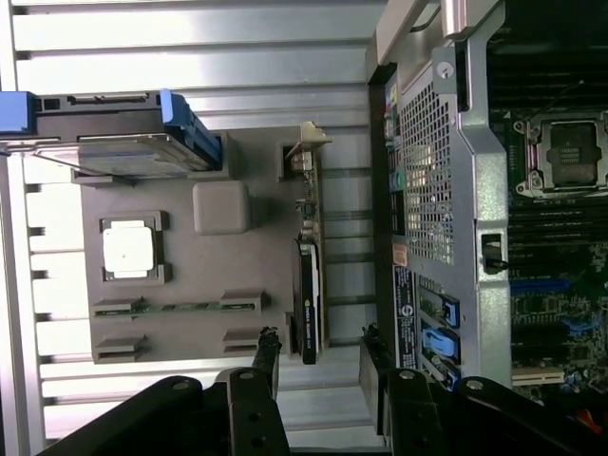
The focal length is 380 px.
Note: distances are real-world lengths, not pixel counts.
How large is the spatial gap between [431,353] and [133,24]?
1.298 feet

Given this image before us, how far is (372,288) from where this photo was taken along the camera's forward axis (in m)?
0.35

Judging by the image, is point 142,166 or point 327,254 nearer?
point 142,166

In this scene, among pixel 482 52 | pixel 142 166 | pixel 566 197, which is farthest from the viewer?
pixel 566 197

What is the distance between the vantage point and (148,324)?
0.34 meters

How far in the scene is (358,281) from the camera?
1.159 ft

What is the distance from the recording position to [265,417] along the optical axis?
0.08 m

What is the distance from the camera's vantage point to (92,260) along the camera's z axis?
0.34 meters

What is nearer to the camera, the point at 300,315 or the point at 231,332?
the point at 300,315

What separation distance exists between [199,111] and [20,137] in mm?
176

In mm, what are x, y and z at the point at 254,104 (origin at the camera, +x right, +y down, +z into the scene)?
(-45, -118, 344)

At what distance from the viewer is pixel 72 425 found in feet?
1.16

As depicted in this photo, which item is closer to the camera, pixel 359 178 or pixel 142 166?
pixel 142 166

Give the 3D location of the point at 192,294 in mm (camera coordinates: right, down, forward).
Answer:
(-101, 57, 342)

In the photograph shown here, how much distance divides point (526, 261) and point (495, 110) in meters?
0.14

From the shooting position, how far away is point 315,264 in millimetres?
268

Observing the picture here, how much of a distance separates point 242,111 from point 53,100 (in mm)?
177

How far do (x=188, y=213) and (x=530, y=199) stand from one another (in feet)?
1.01

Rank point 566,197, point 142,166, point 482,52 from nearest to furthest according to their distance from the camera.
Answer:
1. point 482,52
2. point 142,166
3. point 566,197

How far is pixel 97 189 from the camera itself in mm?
335

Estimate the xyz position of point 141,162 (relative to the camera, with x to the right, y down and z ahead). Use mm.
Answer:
(-111, -48, 256)

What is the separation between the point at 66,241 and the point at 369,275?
28.4 centimetres

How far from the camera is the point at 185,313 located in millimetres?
322
